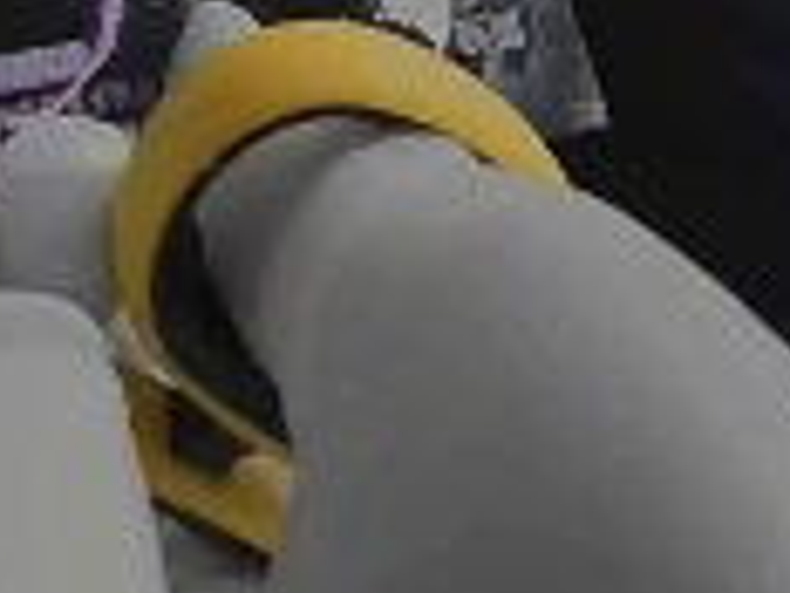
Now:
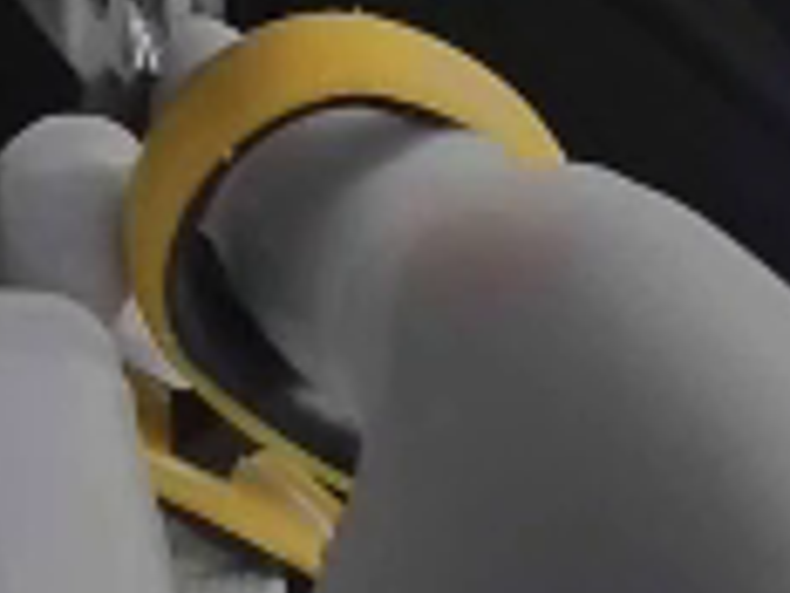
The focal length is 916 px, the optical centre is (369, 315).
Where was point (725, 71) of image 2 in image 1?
out of view
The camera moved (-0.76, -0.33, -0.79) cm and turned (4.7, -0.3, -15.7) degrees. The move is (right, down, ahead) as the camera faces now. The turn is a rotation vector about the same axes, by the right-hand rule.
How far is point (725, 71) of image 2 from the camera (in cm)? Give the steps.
In image 1: out of view, so can't triangulate
Depth ≈ 113.5 cm
